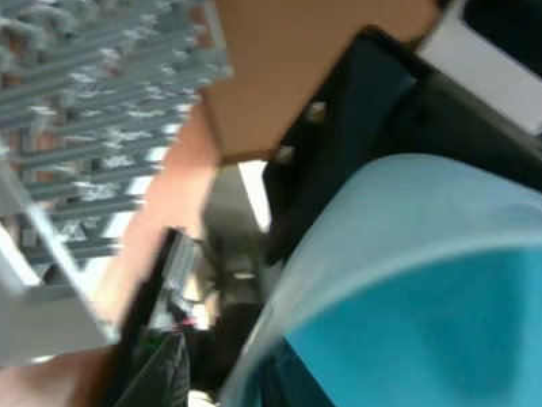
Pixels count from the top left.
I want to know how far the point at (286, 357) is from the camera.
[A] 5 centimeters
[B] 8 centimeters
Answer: B
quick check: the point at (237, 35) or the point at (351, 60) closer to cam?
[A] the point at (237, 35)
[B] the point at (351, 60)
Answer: B
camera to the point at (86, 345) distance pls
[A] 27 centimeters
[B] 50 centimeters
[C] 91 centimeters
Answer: A
